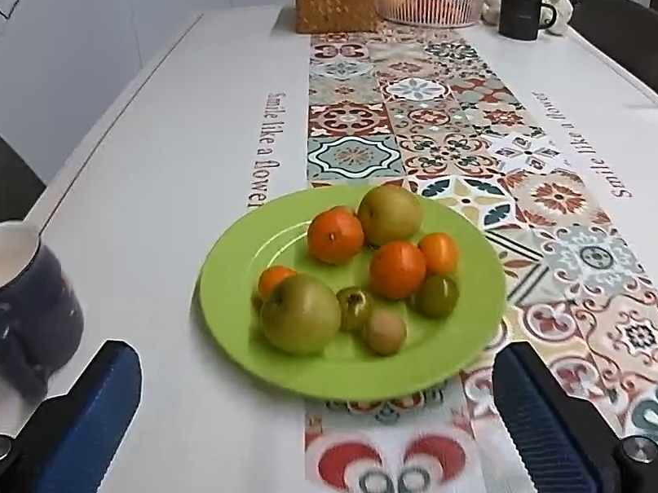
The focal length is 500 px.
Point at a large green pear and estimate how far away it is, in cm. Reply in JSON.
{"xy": [300, 313], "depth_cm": 28.7}
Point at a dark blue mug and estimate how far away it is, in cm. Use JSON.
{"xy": [13, 303], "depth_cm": 26.2}
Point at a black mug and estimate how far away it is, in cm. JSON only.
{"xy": [523, 14], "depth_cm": 86.2}
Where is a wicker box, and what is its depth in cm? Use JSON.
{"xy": [335, 2], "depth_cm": 88.4}
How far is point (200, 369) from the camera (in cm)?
31.2
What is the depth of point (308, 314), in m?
0.288
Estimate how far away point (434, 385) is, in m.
0.294
